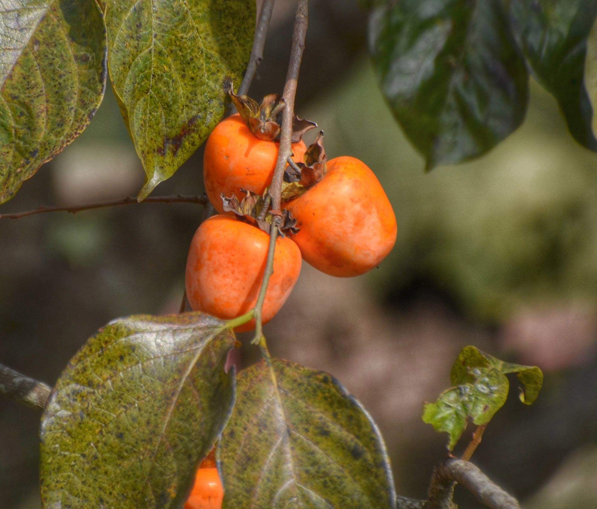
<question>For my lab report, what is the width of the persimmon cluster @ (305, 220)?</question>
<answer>109mm.</answer>
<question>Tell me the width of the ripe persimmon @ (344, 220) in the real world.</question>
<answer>62mm.</answer>
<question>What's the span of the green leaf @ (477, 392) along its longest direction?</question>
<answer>65mm.</answer>
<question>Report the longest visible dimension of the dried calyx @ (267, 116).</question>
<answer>45mm.</answer>
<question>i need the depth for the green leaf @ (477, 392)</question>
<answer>440mm.</answer>
